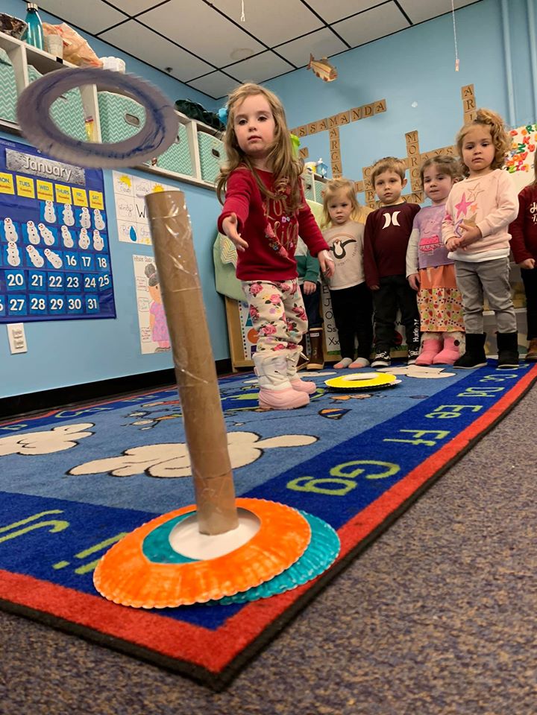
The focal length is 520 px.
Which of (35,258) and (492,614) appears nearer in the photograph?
(492,614)

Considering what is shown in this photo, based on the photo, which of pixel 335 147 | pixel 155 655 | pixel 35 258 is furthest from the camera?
pixel 335 147

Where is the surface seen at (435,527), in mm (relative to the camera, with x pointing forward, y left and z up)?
(498, -160, -164)

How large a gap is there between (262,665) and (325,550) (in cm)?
13

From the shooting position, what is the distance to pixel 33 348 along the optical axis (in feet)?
5.74

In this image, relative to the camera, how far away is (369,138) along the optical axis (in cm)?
352

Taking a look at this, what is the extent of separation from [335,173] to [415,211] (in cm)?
164

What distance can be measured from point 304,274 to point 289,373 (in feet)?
3.06

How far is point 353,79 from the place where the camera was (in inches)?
140

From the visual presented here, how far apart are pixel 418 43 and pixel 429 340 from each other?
2371 mm

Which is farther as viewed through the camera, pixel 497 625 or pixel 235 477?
pixel 235 477

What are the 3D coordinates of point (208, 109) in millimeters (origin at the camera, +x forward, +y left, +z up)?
(3994, 463, 1913)

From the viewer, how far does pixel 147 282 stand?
2.17 meters

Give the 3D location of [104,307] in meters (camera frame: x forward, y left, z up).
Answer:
(2.00, 0.63, 0.19)

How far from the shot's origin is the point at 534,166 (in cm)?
186

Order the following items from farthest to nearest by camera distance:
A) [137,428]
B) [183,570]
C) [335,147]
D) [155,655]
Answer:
[335,147] > [137,428] > [183,570] > [155,655]

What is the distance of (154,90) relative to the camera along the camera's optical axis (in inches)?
16.4

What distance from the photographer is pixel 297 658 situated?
1.09 ft

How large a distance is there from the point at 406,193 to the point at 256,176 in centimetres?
237

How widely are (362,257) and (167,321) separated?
6.31ft

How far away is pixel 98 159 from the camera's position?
0.46 metres

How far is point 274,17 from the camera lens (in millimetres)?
3102
